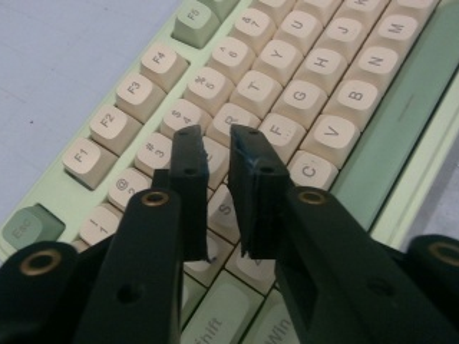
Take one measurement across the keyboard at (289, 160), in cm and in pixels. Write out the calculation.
Real size ≈ 13.2 cm
Edge pixels: (146, 48), (398, 245)
Size in pixels = sqrt((398 - 146)^2 + (245 - 48)^2) = 320 px
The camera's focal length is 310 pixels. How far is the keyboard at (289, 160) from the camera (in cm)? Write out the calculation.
Distance from the camera = focal length * real size / size in pixels = 310 * 13.2 / 320 = 12.8 cm
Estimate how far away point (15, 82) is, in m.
0.220
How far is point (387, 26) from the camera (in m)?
0.133
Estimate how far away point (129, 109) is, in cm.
14.2
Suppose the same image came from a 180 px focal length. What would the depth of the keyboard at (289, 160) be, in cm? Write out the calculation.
Distance from the camera = focal length * real size / size in pixels = 180 * 13.2 / 320 = 7.4 cm
